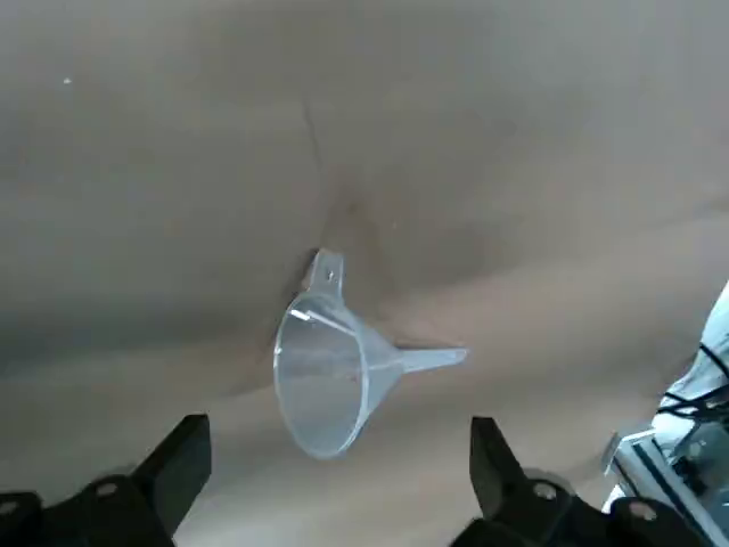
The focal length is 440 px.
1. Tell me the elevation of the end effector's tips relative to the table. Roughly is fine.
Roughly 4 inches
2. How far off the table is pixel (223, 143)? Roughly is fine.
Roughly 0 inches
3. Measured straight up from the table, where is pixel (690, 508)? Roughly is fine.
Roughly 3 inches
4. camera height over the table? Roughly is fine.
Roughly 8 inches
